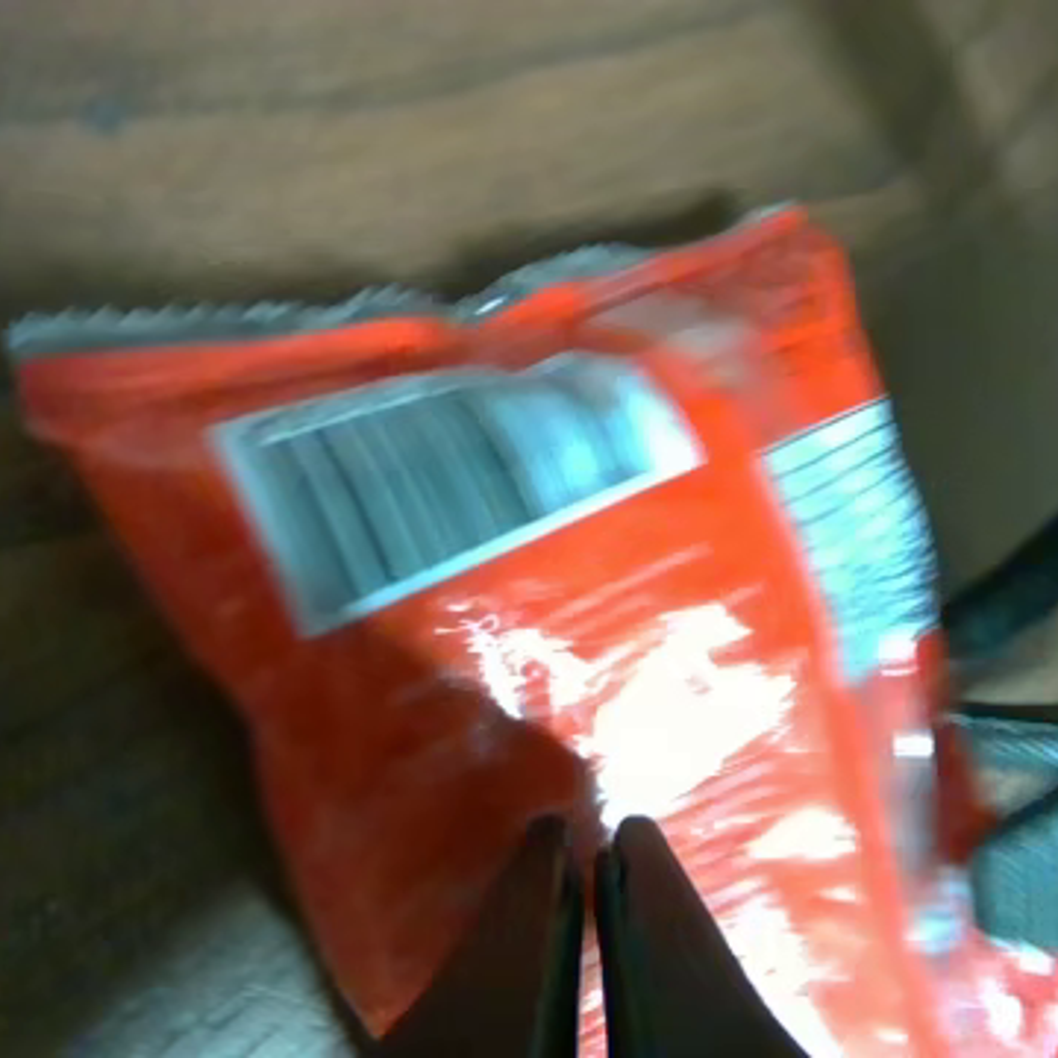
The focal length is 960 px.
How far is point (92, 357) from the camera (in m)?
0.092
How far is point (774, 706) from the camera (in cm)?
10.9
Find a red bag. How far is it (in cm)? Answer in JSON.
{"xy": [518, 524], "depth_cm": 9.4}
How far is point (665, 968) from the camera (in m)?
0.064
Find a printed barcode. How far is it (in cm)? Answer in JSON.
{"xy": [407, 474], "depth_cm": 9.1}
